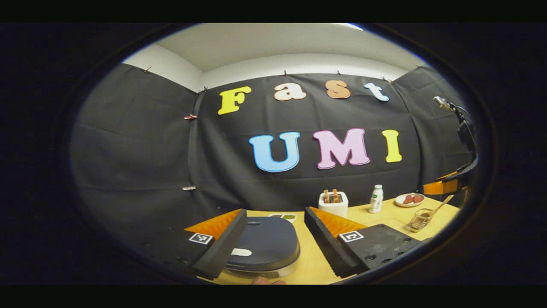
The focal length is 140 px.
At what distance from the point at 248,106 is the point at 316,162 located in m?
0.647

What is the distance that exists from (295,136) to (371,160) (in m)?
0.524

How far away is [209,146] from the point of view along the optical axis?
36.56 inches

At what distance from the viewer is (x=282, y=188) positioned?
0.852 m

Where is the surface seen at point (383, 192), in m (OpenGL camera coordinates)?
(0.717, -0.278, -0.643)

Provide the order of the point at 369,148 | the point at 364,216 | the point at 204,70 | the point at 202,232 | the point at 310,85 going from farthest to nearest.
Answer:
1. the point at 204,70
2. the point at 310,85
3. the point at 369,148
4. the point at 364,216
5. the point at 202,232

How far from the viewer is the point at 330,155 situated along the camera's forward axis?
800mm

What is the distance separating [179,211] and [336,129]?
128.9cm

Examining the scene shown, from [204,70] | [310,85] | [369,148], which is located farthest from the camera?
[204,70]

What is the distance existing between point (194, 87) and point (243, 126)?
83.5 cm

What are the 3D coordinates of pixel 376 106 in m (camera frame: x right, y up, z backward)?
(0.707, 0.378, -0.685)

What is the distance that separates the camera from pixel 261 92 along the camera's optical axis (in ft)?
3.032

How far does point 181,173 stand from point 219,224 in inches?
39.19

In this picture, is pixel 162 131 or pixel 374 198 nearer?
pixel 374 198

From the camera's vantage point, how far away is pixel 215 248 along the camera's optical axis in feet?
0.199

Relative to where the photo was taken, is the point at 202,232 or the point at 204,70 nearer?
the point at 202,232

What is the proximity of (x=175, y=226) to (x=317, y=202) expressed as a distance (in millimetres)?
1035

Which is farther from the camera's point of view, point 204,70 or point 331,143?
point 204,70

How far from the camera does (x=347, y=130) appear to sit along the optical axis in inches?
30.38

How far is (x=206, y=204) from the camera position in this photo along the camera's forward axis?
893 millimetres

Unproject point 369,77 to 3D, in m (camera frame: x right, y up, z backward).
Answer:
(0.731, 0.681, -0.687)

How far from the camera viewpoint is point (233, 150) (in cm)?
91.3

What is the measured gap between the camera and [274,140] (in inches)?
34.19
